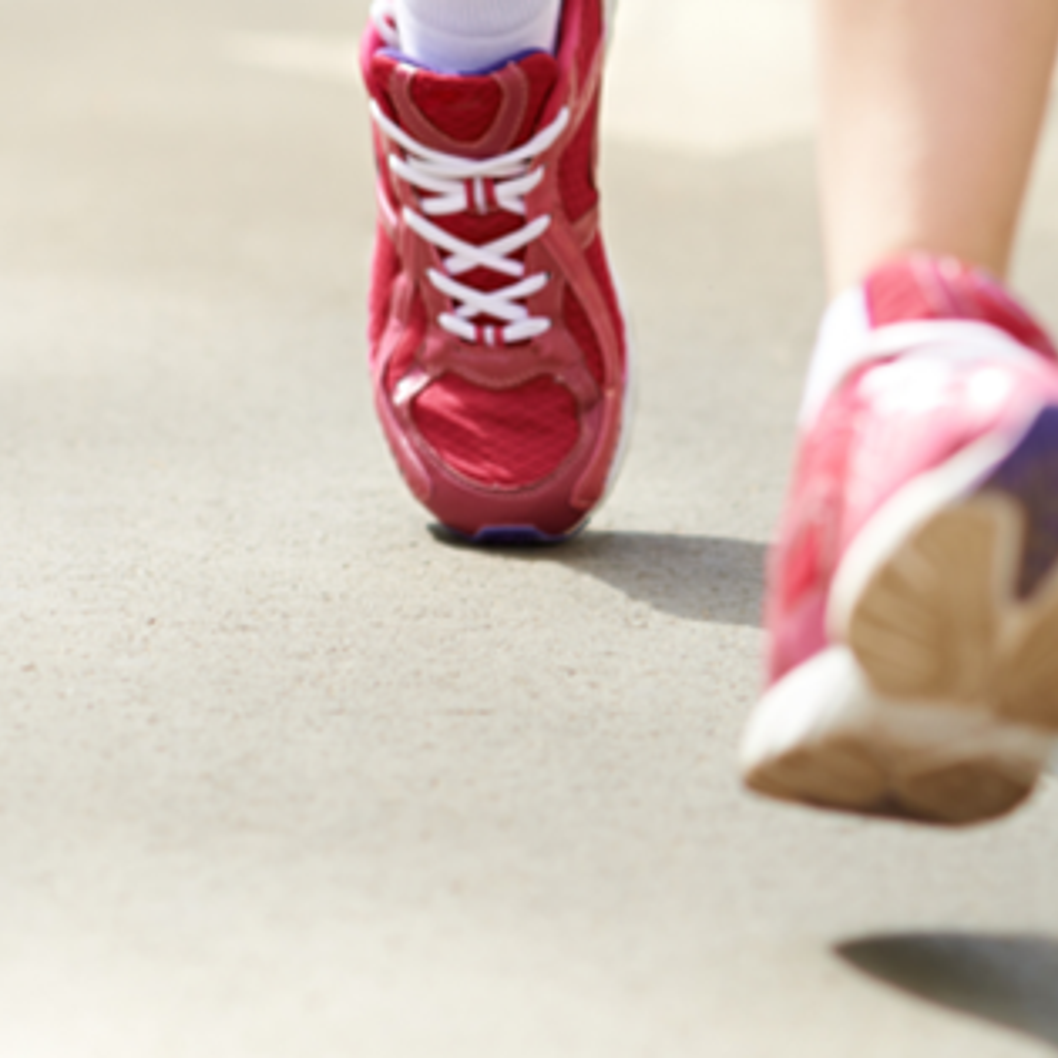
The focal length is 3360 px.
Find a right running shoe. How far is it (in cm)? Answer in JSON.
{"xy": [958, 562], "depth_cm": 94.3}
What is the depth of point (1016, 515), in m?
0.938
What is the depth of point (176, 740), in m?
1.204
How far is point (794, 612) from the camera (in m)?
1.023
